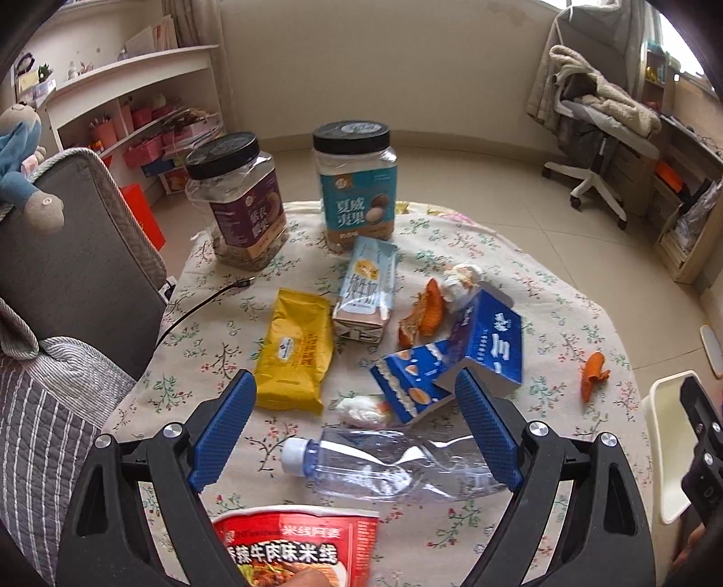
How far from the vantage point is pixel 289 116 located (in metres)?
1.244

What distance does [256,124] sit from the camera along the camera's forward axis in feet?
4.138

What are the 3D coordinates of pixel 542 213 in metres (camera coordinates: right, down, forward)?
(0.767, -0.353, 0.918)

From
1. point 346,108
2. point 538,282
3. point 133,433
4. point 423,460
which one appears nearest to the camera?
point 423,460

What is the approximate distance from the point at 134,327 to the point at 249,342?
201 mm

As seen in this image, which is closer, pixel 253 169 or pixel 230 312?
pixel 253 169

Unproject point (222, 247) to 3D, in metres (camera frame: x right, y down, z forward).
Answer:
(-0.180, -0.070, 0.340)

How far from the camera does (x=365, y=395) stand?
24.6 centimetres

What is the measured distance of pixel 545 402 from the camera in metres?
0.221

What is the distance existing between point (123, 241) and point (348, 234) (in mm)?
321

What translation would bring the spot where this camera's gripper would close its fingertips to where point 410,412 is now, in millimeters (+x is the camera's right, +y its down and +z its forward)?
(42, 51, 66)

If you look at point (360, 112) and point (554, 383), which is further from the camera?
point (360, 112)

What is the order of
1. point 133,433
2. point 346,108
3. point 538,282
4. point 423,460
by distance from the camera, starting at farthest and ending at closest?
1. point 346,108
2. point 538,282
3. point 133,433
4. point 423,460

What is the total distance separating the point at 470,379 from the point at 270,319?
247mm

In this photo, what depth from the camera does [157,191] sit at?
119.4cm

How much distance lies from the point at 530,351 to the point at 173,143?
4.898ft

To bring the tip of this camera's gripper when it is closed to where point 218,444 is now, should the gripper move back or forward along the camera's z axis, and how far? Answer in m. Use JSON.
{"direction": "back", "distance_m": 0.056}

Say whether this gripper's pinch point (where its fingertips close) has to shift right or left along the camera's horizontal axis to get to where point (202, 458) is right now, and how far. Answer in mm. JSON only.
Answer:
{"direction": "left", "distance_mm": 44}

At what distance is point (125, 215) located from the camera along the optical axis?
0.278m

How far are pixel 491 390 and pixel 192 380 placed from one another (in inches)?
11.49

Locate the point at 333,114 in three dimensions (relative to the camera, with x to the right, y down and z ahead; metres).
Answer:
(-0.119, -0.987, 1.245)

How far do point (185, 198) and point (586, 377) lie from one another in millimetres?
1599

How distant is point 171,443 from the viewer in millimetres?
59

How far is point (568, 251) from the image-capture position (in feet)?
2.514

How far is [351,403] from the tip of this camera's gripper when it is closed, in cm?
9.8

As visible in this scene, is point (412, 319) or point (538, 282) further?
point (538, 282)

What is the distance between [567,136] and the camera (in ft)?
3.307
